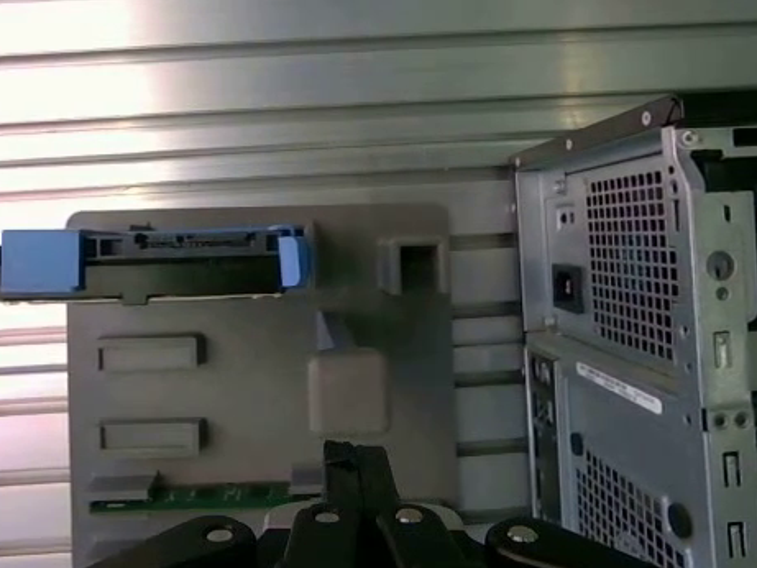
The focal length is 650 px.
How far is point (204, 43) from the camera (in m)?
0.378
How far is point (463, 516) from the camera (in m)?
0.369
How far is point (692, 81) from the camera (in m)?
0.384
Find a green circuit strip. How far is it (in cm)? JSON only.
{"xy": [227, 494], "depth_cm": 35.1}
